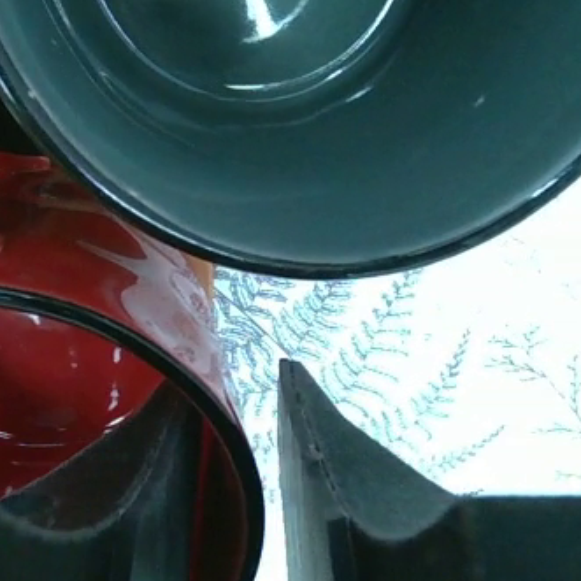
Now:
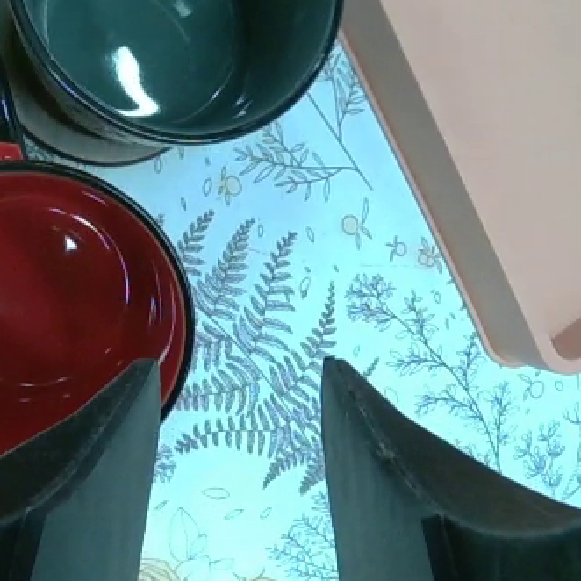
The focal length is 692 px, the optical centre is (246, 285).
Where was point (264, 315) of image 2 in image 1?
[365, 359]
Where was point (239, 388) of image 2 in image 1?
hidden
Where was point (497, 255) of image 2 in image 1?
out of view
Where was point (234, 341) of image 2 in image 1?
hidden
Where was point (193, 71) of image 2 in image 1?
[328, 12]
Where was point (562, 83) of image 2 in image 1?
out of view
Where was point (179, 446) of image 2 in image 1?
hidden
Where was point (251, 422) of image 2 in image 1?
hidden
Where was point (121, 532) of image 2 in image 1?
on the gripper
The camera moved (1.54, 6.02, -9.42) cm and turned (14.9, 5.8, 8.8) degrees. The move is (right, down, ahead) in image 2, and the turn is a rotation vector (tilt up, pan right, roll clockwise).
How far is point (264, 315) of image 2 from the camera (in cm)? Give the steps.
In image 1: (365, 359)
Lens distortion: small
Corrected for the turn = (365, 359) rotated by (-14.9, -5.8, -8.8) degrees = (323, 533)
Shift in y = 533 - 315 = 218 px
Pixels from centre = 533 - 285 = 248 px
Depth = (focal length × move down - pixels from centre × move ahead) / shift = (692 × 6.02 - 248 × (-9.42)) / 218 = (4165.84 - (-2336.16)) / 218 = 6502 / 218 = 29.8 cm
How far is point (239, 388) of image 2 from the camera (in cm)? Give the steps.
In image 1: hidden, so can't triangulate
Estimated depth ≈ 30.0 cm
